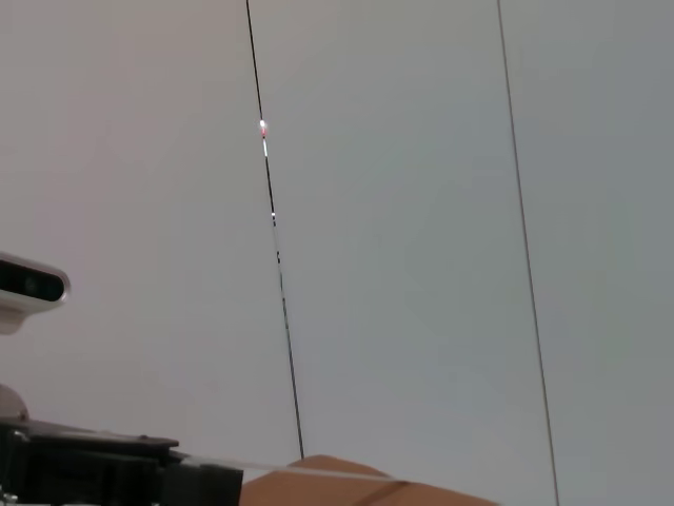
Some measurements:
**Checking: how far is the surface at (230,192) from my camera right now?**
101.2 cm

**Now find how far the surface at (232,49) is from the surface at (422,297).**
52.9 cm

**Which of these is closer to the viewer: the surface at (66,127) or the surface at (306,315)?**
the surface at (66,127)

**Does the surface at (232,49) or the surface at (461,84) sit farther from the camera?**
the surface at (232,49)

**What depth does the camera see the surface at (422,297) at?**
82.2 cm

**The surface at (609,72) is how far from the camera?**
63.6 cm

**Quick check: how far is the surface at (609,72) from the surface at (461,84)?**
18.0 cm

